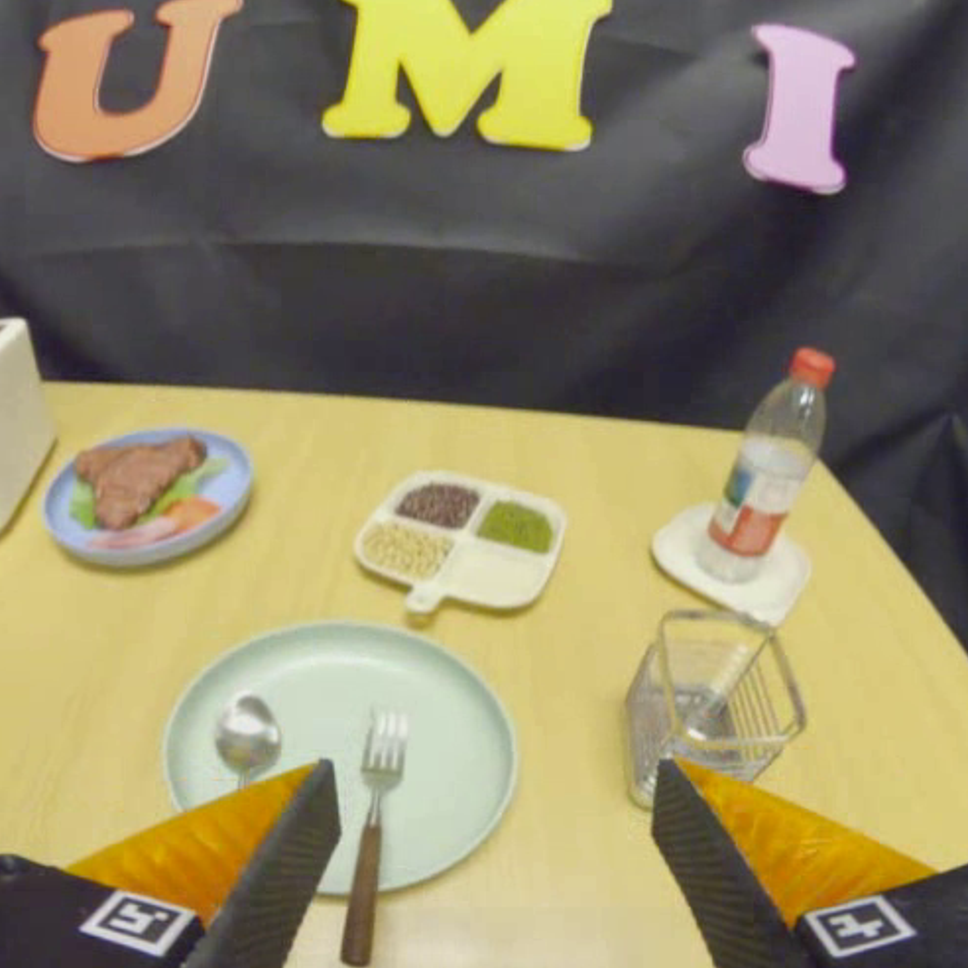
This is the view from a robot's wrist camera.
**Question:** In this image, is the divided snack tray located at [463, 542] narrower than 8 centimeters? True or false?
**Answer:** false

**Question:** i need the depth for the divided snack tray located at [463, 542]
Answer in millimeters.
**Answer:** About 522 millimeters from the camera.

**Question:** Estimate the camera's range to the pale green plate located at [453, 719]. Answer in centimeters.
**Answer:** 36.8 centimeters from the camera.

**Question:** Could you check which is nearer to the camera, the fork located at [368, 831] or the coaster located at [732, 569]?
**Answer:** The fork is closest.

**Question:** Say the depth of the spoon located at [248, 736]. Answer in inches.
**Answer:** The camera is 12.6 inches from the spoon located at [248, 736].

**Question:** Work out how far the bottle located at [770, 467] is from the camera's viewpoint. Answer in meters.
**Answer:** It's roughly 0.460 meters from the lens.

